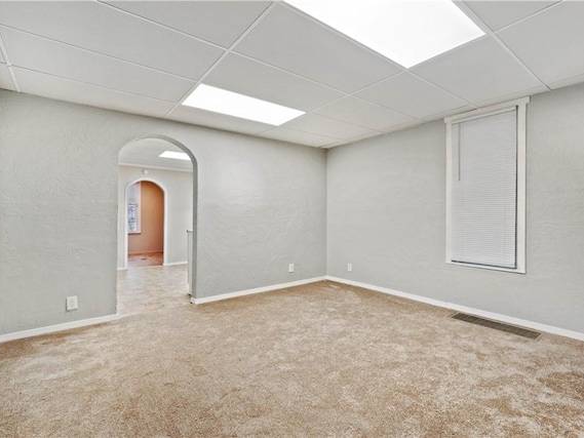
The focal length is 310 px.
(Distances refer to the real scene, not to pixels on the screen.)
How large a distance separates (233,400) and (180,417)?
316 millimetres

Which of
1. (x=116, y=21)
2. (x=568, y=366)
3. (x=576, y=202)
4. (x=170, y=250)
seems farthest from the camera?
(x=170, y=250)

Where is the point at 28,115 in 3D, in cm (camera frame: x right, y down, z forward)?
(-253, -100, 306)

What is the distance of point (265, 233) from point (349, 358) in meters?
2.63

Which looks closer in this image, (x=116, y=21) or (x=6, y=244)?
(x=116, y=21)

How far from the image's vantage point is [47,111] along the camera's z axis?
3148mm

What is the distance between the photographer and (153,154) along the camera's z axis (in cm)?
610

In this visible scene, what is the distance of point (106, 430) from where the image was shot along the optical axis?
171cm

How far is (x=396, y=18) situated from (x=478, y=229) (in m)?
2.62

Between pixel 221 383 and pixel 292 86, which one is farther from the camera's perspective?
pixel 292 86

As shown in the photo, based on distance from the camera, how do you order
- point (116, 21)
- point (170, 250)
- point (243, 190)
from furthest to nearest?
point (170, 250), point (243, 190), point (116, 21)

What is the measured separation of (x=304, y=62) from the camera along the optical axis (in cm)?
240

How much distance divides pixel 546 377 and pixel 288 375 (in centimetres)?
185

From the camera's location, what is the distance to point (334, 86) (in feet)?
9.34

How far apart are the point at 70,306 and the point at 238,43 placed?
3047 millimetres

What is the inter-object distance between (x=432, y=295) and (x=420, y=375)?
2.00 m

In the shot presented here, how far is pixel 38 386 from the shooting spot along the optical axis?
2.16 m

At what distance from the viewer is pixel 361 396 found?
6.45 feet

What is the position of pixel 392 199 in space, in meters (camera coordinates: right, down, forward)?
(1.49, -0.29, 4.47)

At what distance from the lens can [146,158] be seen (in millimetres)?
6517

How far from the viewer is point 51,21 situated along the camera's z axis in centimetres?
192

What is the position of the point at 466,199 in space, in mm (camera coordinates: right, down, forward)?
(2116, -237, 3638)

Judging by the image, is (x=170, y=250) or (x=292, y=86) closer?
(x=292, y=86)
